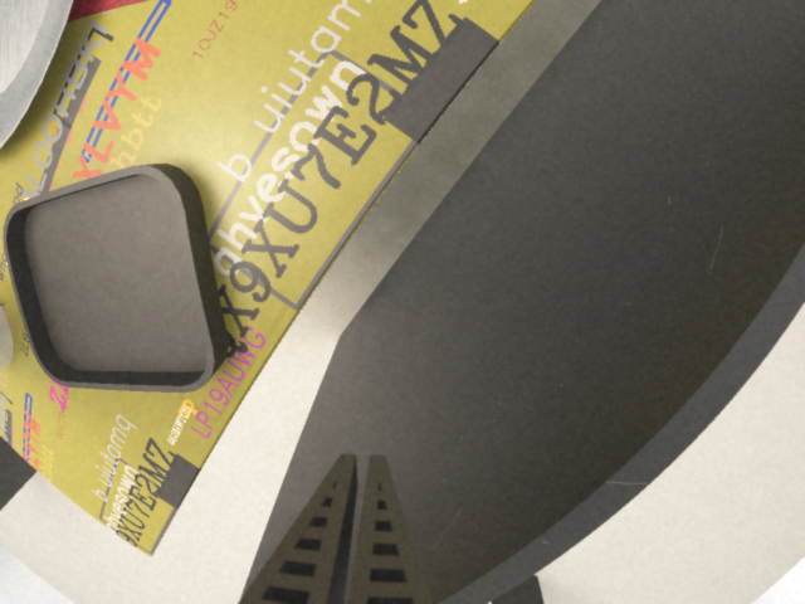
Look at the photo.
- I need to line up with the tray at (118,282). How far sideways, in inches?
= left: 7.7
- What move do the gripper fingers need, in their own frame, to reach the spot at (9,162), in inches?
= left: 12.5 / up: 4.3 / forward: 6.4
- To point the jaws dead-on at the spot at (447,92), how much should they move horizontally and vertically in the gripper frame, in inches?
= right: 1.3 / up: 4.5
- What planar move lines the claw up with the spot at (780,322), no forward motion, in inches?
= right: 5.8 / up: 1.3
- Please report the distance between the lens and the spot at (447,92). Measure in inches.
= 8.4
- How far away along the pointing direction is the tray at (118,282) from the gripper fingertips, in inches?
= 6.2
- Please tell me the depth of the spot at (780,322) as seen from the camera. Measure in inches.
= 4.2
